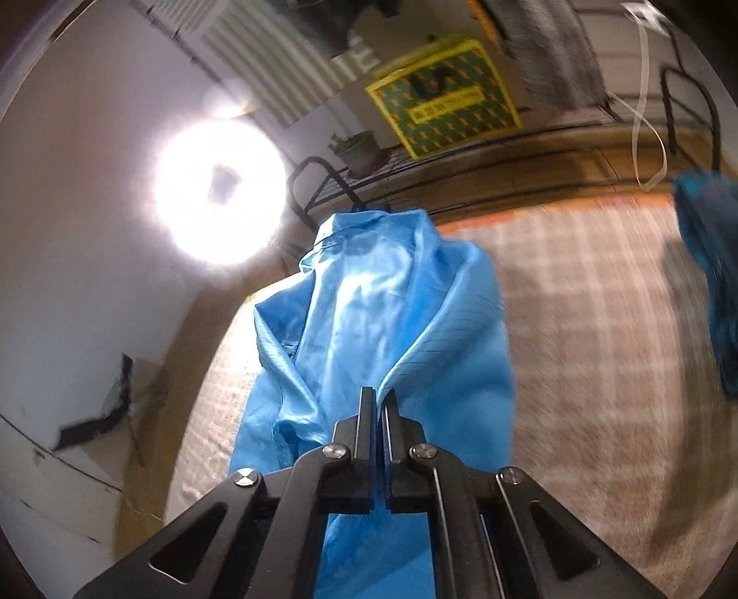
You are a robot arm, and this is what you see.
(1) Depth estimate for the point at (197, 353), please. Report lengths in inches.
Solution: 65.9
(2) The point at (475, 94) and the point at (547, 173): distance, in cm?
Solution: 38.2
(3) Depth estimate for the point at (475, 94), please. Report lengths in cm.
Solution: 50.3
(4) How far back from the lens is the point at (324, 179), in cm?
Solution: 111.3
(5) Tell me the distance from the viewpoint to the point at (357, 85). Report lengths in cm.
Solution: 66.9
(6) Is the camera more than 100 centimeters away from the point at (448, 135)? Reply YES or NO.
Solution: NO
